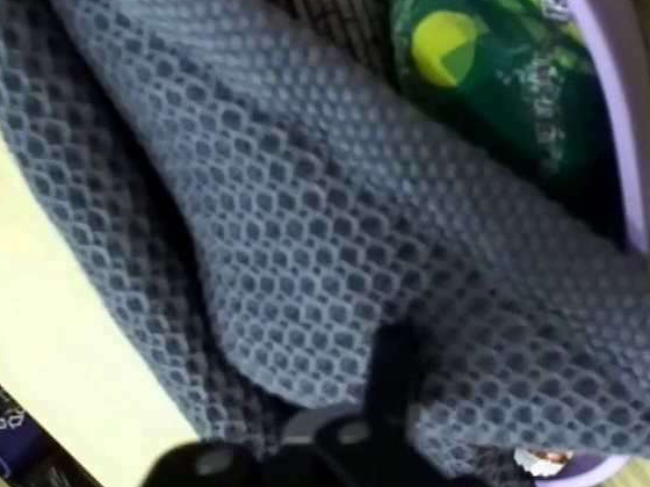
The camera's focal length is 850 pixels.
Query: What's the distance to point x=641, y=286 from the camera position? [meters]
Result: 0.137
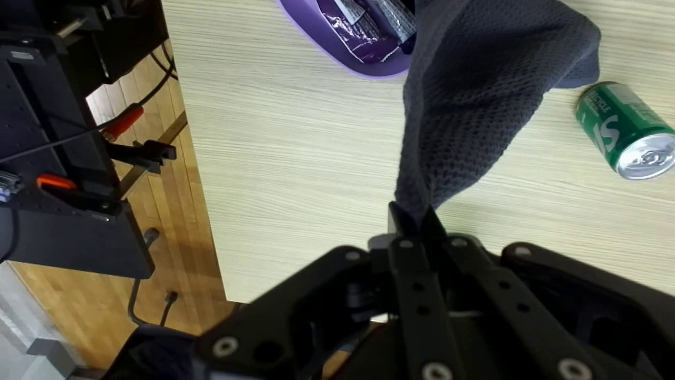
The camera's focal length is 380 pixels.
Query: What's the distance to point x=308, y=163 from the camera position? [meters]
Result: 0.537
